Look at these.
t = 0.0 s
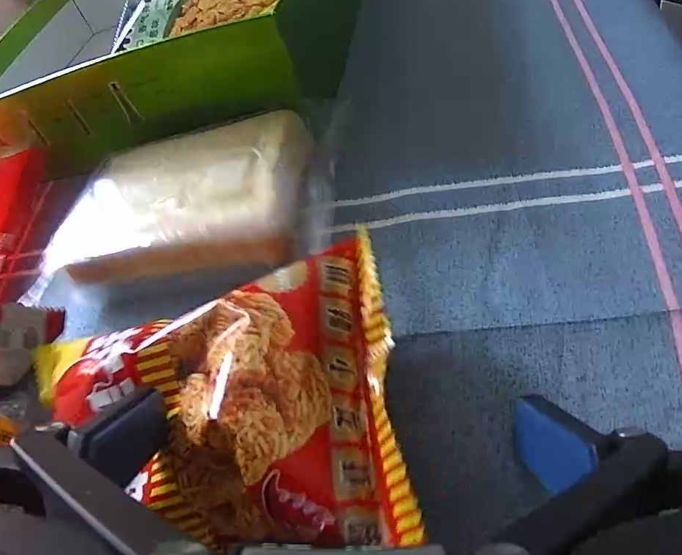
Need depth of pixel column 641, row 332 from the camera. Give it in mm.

152 millimeters

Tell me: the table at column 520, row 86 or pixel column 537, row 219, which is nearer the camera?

Pixel column 537, row 219

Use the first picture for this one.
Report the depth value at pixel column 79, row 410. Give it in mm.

139 millimeters

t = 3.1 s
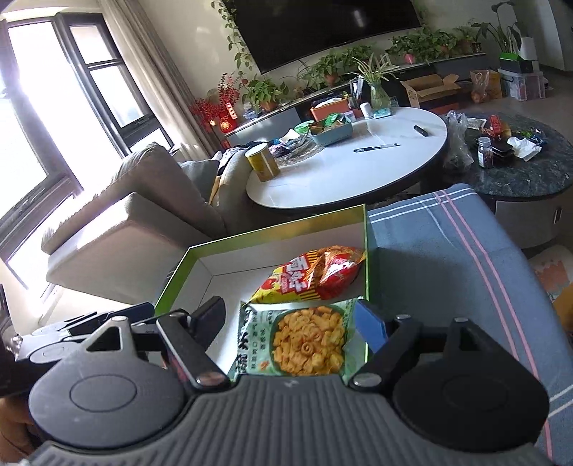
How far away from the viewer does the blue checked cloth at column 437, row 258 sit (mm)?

269 millimeters

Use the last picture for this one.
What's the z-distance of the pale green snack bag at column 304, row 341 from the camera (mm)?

217 millimeters

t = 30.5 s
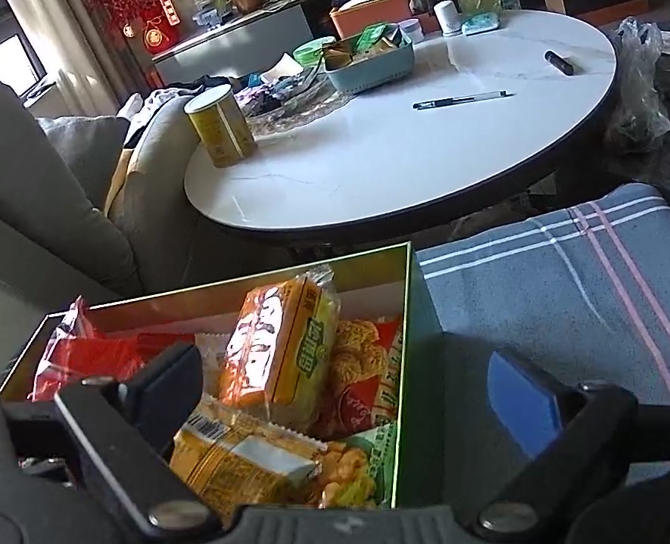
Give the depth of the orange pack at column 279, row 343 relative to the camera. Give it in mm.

256 millimeters

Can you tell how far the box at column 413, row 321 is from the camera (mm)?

257 millimeters

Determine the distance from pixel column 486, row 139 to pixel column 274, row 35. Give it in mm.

1707 millimeters

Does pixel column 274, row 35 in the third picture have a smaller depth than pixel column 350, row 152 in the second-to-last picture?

No

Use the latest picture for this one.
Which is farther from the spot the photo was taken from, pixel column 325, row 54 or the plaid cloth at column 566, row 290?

Pixel column 325, row 54

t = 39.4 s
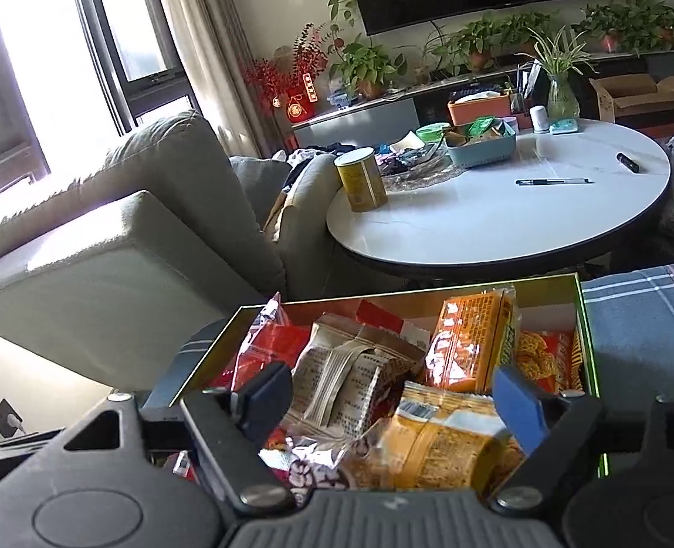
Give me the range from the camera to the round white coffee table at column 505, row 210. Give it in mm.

703 millimeters

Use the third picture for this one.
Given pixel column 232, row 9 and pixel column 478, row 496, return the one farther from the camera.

Pixel column 232, row 9

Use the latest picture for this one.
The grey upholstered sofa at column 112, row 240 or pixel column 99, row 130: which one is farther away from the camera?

Pixel column 99, row 130

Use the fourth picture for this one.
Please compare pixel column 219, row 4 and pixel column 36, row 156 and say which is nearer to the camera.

Pixel column 36, row 156

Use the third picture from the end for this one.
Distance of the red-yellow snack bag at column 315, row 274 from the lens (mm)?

268 millimeters

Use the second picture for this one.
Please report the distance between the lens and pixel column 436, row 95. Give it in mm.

1579 millimeters

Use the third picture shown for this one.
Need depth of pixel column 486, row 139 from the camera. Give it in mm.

673 millimeters

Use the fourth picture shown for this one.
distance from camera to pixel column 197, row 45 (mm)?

1945 millimeters

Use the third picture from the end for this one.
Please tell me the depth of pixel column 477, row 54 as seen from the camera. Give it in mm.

1528 millimeters

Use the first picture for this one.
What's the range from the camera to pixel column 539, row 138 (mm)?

211 millimeters

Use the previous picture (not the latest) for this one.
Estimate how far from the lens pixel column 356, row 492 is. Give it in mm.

207 millimeters

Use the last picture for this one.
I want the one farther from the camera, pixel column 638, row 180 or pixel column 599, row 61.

Pixel column 599, row 61

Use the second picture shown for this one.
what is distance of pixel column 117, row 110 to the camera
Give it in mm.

1585 millimeters

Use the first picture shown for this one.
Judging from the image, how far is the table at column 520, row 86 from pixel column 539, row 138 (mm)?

37 millimeters

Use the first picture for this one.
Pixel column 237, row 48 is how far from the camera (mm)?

210 millimeters

